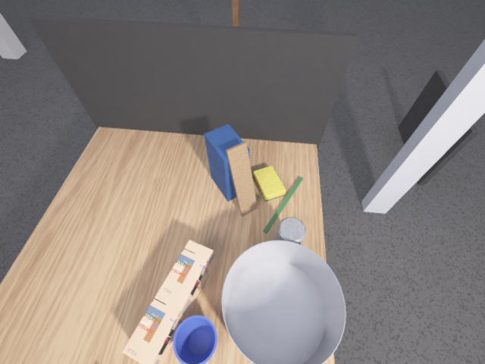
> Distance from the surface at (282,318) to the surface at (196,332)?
20.0 cm
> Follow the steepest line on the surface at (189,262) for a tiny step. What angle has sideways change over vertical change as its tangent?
90°
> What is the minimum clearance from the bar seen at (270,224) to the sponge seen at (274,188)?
0.7 cm
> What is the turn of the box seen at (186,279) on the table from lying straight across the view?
66°
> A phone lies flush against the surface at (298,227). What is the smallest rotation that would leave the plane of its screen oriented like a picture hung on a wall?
90°
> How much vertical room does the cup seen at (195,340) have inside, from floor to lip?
6.5 cm
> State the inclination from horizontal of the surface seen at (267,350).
0°
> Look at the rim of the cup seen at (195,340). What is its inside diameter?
8.0 cm
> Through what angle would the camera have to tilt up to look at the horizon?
55°
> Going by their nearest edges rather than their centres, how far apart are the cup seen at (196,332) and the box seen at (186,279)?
0.6 cm
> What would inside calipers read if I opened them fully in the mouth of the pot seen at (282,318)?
23.8 cm
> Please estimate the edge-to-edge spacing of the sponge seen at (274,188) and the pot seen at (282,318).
18.1 cm
